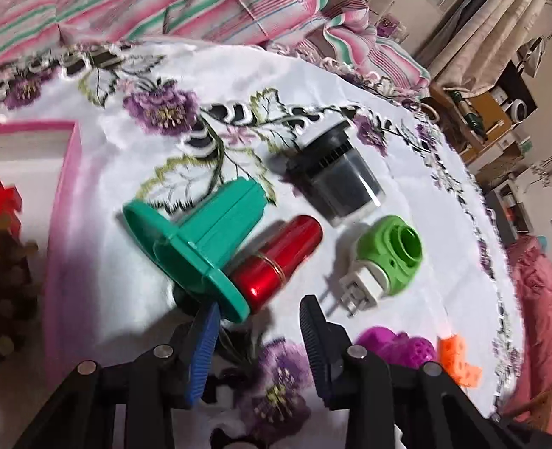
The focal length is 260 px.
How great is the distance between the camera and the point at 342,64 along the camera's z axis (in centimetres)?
35.5

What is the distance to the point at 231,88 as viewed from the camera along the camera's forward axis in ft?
0.720

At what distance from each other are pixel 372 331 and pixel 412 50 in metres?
1.645

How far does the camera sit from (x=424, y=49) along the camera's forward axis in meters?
1.094

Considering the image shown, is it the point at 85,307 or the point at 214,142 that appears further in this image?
the point at 214,142

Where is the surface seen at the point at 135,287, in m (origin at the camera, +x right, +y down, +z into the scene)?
(-0.070, 0.031, 0.114)

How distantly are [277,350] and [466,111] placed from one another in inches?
64.63

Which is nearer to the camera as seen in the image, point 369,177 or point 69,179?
point 69,179

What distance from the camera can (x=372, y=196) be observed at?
17.9 centimetres

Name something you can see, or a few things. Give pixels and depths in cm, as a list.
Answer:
- red tube (278, 263): 13.4 cm
- teal plastic holder (197, 242): 10.8 cm
- pink box (65, 207): 10.1 cm

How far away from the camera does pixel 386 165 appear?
277mm

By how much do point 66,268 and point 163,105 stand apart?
0.142m

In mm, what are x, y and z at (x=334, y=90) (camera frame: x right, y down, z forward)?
(80, -177, 307)

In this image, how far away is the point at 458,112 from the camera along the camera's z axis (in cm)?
113.7

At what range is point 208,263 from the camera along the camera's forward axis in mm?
107

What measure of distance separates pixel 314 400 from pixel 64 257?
0.158 meters

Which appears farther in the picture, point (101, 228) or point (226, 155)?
point (226, 155)

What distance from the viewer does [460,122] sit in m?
1.151
